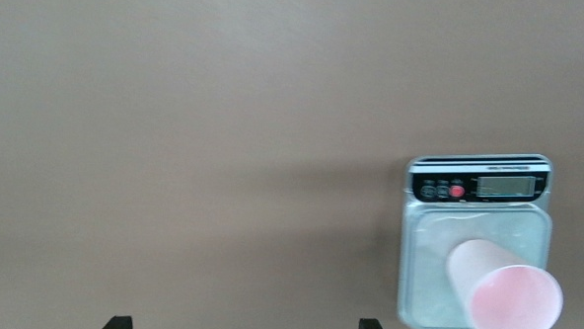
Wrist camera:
Q: lateral offset of the scale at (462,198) from the end effector's fingertips. Answer in inches. Leave out the unit. Use signs: + is right. Answer: 8.2
how far the cup from gripper fingers
Answer in inches. Leave out the unit. Answer: 10.4
If the hand keeps moving straight where it points, how far until the fingertips are level with the scale in inches? Leave out the unit. Answer: 9.3
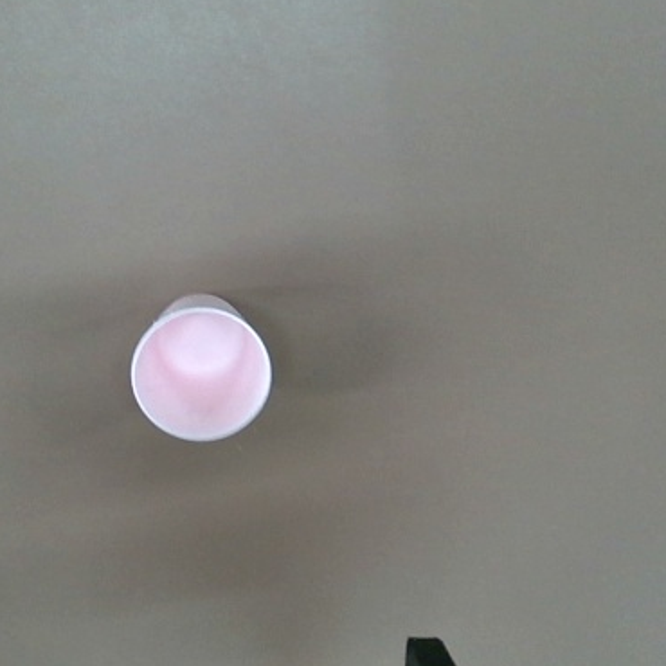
Q: lateral offset of the pink cup from the end effector's fingertips. Answer in inches. Leave out the unit. Use signs: + is right. Answer: -0.8
If the hand keeps moving straight where it points, how far until the fingertips are level with the pink cup in inches? Leave out the unit. Answer: 11.6
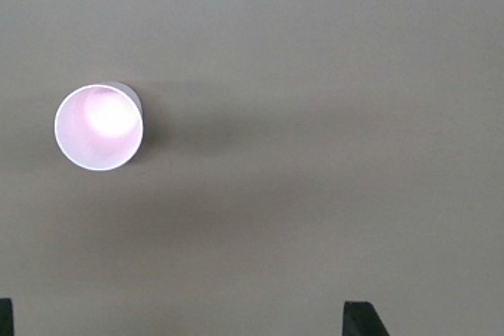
Q: lateral offset of the pink cup from the end effector's fingertips. Answer in inches. Leave out the unit. Use signs: + is right. Answer: -4.2
If the hand keeps moving straight where it points, how far until the fingertips are level with the pink cup in inches? Leave out the unit. Answer: 15.3
